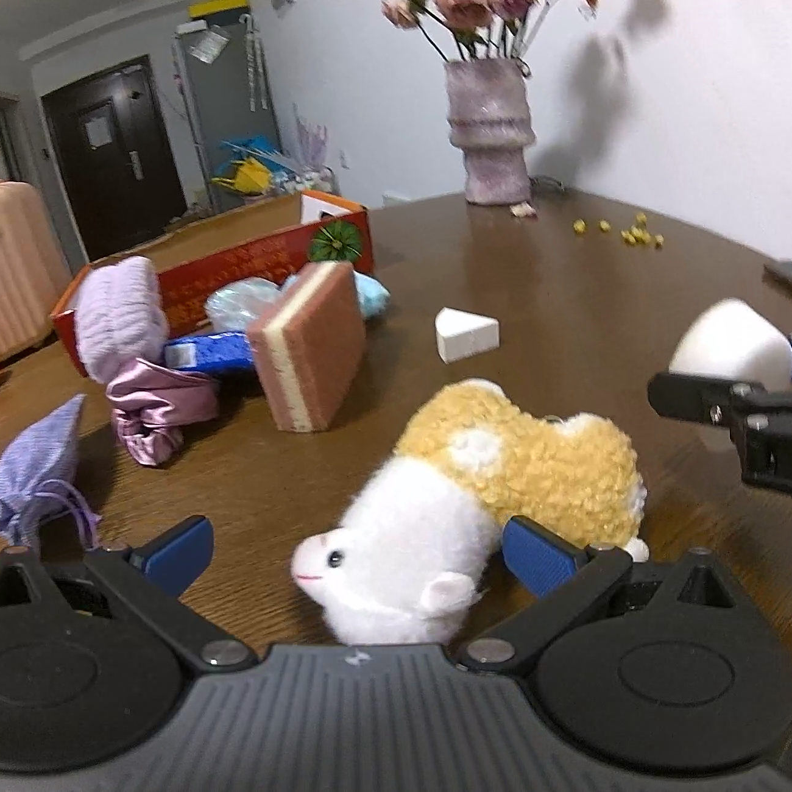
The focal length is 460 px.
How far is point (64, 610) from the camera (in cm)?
6.0
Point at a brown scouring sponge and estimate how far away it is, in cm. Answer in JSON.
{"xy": [310, 353], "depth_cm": 24.0}
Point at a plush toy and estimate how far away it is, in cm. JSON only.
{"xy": [484, 487], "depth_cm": 15.2}
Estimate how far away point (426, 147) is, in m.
1.169
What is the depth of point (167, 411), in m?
0.262
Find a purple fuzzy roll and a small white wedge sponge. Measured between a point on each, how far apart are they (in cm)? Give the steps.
Purple fuzzy roll: at (118, 317), depth: about 26.0 cm
Small white wedge sponge: at (466, 334), depth: about 29.6 cm
Difference in the image plane: about 22.7 cm
Depth difference = 29.6 - 26.0 = 3.6 cm
Total distance = sqrt(difference in the image plane^2 + depth difference^2) = sqrt(22.7^2 + 3.6^2) = 23.0 cm
